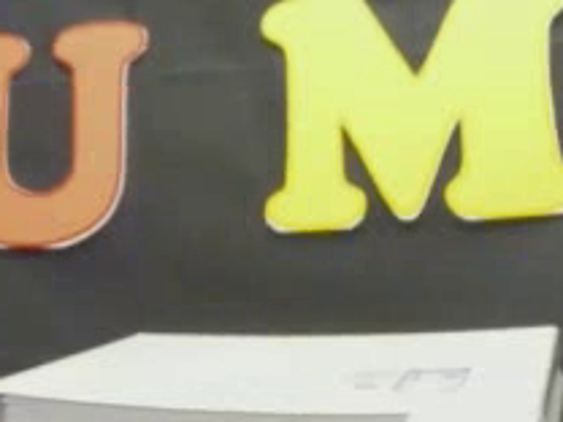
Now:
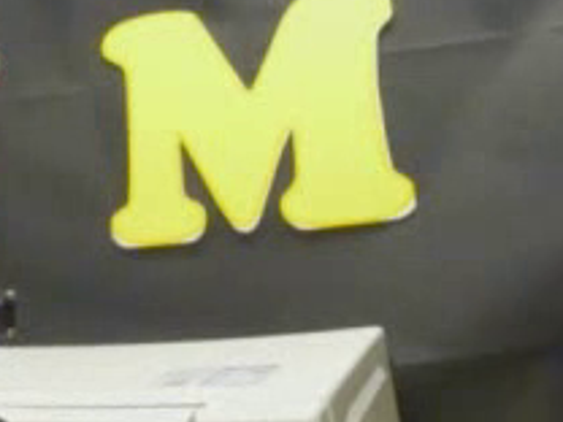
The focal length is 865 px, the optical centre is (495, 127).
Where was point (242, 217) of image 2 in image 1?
[404, 205]
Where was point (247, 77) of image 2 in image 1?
[414, 62]
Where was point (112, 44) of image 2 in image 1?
[271, 23]
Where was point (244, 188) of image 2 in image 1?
[408, 175]
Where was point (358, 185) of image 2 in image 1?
[526, 177]
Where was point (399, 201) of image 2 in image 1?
out of view
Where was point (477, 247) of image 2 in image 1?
out of view
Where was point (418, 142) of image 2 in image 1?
out of view
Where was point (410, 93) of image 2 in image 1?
out of view
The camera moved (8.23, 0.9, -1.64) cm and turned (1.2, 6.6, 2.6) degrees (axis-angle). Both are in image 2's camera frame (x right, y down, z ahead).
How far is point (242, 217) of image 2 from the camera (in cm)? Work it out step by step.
Same point in image 1: (404, 205)
Lens distortion: too large to triangulate
Depth by eye: about 91.0 cm
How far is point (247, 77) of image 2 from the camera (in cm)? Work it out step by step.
Same point in image 1: (414, 62)
Lens distortion: too large to triangulate
Depth by eye: about 93.7 cm
